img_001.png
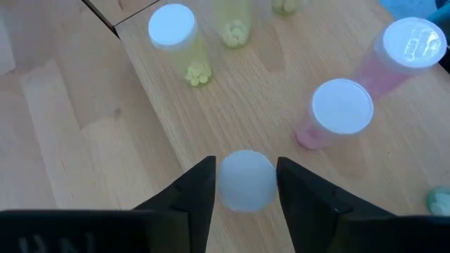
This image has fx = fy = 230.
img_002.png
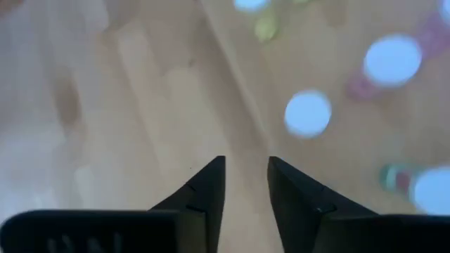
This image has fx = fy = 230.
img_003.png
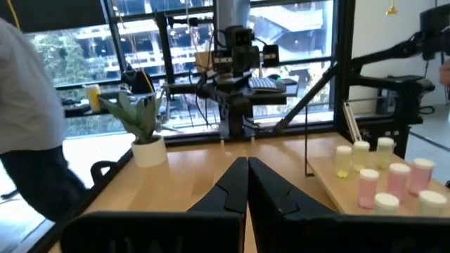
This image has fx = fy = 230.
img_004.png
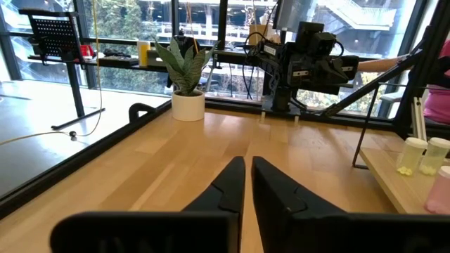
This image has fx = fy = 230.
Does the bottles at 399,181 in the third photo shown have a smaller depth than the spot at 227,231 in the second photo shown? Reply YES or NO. NO
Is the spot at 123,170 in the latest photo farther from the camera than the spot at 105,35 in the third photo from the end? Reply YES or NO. YES
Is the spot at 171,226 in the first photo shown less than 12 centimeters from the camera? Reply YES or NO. YES
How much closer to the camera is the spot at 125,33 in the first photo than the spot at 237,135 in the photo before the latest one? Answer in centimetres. 60.9 centimeters
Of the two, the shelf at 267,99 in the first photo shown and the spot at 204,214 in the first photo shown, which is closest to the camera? The spot at 204,214 in the first photo shown
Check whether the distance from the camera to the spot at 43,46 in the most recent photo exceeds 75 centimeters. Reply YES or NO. YES
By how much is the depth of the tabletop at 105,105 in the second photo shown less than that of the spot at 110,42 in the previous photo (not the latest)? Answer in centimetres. 270.0 centimeters
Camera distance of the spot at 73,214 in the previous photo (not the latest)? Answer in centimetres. Around 49.0 centimeters
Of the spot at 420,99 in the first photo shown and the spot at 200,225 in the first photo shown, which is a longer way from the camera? The spot at 420,99 in the first photo shown
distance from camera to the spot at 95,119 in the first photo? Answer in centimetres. Around 23.8 centimeters
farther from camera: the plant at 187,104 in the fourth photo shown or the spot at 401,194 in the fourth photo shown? The plant at 187,104 in the fourth photo shown
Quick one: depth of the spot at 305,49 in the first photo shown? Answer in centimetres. Around 17.7 centimeters
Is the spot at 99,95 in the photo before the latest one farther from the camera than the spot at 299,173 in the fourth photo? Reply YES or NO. YES
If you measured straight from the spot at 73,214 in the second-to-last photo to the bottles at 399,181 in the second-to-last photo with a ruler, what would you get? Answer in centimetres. Around 63.2 centimeters
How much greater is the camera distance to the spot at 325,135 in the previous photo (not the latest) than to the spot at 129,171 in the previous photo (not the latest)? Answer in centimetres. Around 11.0 centimeters
